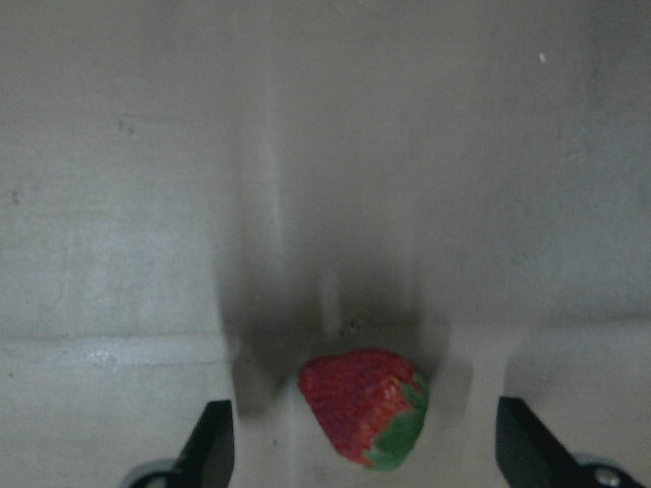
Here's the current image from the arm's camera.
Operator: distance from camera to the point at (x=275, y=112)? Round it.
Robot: 13 cm
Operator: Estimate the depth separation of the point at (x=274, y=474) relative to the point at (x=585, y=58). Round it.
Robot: 3 cm
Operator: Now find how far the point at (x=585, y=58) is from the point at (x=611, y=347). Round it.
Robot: 9 cm
